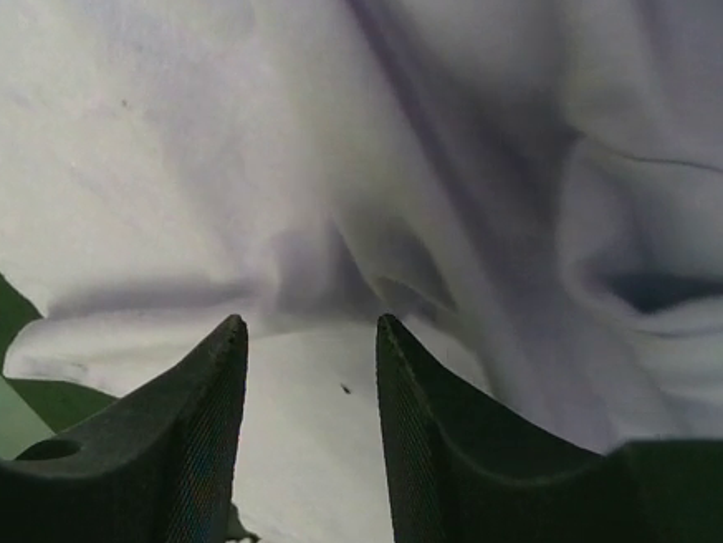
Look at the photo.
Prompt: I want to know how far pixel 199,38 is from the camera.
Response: 15.0 cm.

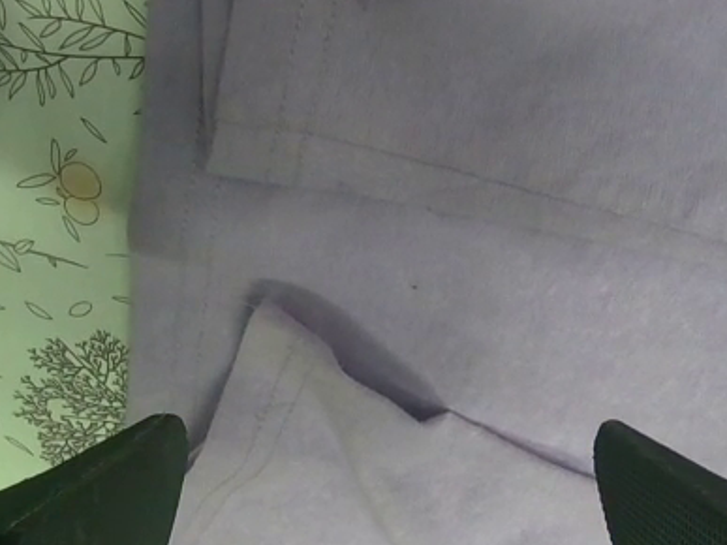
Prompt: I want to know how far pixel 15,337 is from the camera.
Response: 20.9 cm.

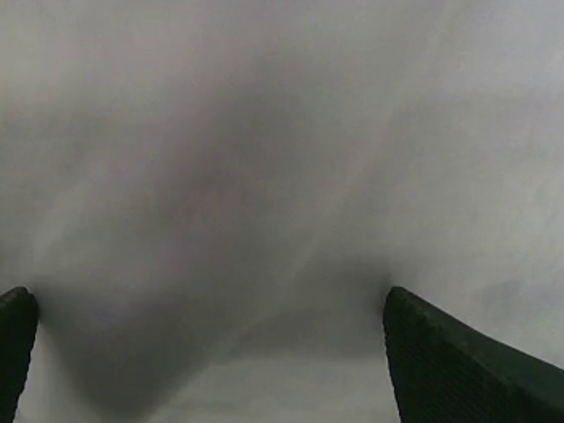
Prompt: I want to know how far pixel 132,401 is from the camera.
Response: 16.5 cm.

